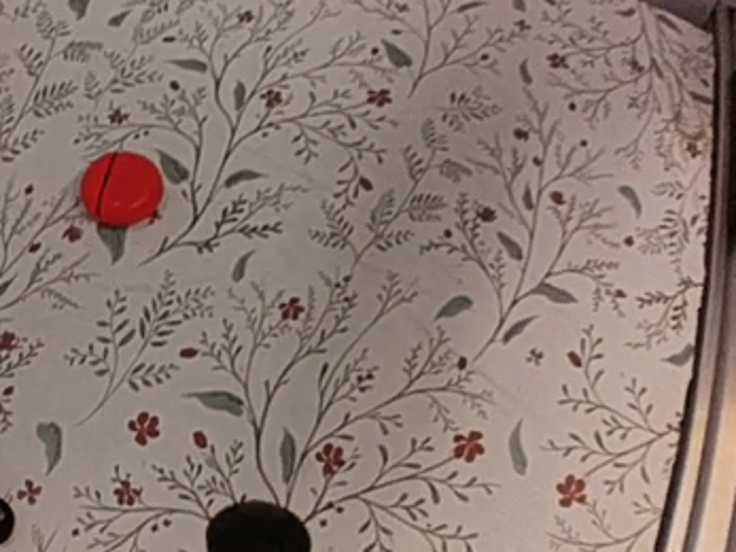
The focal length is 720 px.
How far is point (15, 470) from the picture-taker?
1.066 ft

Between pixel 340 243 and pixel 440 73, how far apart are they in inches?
6.88

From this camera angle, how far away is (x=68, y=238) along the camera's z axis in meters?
0.399

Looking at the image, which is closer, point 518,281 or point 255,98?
point 518,281

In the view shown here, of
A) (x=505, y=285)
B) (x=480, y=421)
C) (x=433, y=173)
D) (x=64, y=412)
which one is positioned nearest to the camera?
(x=64, y=412)

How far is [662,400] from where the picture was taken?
408mm

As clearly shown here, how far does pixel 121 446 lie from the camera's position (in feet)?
1.125

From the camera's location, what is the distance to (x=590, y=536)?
1.179ft

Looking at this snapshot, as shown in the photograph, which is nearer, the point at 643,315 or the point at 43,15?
the point at 643,315

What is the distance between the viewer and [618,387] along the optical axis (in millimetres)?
408

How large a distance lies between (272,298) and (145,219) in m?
0.091

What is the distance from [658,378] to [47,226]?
14.90 inches

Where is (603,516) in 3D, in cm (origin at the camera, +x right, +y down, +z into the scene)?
(12.9, 13.0, 36.6)

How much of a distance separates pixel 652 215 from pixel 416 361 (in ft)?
0.695

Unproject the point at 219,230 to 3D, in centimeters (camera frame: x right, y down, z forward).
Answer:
(-8.7, -2.7, 41.9)

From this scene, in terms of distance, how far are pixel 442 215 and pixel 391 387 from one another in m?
0.122

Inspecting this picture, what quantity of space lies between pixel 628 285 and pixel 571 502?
15.0 centimetres

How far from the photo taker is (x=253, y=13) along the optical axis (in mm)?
526

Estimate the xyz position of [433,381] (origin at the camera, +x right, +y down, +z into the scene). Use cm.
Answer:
(3.6, 5.7, 39.2)

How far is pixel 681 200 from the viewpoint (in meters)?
0.496

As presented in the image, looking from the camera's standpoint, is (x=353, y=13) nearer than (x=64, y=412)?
No

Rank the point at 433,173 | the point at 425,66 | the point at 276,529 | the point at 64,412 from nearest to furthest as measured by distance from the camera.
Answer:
the point at 276,529 < the point at 64,412 < the point at 433,173 < the point at 425,66

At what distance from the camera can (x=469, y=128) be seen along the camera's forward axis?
1.626 ft
